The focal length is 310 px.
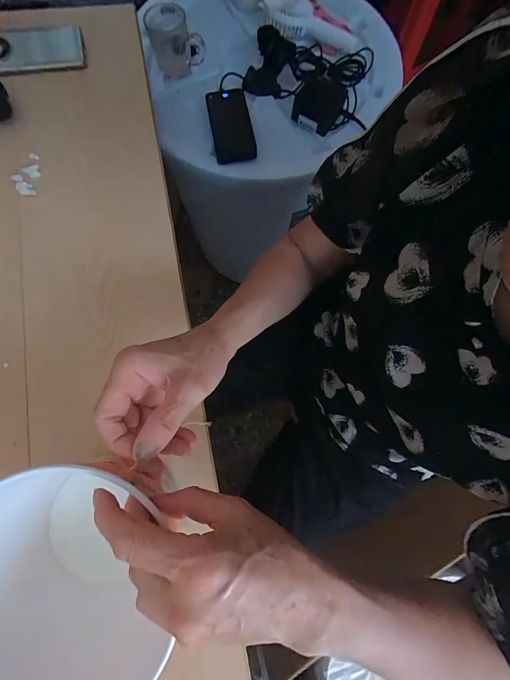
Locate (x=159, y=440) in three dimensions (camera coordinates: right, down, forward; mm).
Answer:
(-68, 72, 222)

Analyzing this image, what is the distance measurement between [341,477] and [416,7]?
5.706ft

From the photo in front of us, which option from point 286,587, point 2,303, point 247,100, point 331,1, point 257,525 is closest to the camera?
point 286,587

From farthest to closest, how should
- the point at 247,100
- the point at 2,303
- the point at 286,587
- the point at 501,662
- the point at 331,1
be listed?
the point at 331,1 → the point at 247,100 → the point at 2,303 → the point at 501,662 → the point at 286,587

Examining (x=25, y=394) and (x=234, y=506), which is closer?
(x=234, y=506)

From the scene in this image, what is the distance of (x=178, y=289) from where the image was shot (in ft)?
1.594

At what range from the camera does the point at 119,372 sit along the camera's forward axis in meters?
0.229

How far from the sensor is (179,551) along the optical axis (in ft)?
0.559

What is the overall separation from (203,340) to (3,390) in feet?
0.928

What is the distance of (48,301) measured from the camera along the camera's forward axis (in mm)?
397

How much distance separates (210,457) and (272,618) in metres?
0.201

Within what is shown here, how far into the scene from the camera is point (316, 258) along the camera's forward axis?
0.391 metres

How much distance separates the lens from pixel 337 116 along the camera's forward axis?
24.46 inches

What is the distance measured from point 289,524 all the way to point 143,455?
415 mm

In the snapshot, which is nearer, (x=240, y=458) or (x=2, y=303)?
(x=2, y=303)

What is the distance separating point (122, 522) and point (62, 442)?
269mm

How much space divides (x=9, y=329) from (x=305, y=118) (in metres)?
0.624

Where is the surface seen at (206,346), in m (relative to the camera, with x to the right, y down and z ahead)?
(-0.039, 0.006, 0.254)

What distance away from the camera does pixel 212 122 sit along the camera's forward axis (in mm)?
634

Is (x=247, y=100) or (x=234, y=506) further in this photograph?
(x=247, y=100)

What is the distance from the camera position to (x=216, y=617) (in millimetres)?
166

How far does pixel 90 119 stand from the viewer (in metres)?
0.479

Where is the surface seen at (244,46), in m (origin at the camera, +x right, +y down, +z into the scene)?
(-0.023, -0.659, 0.696)
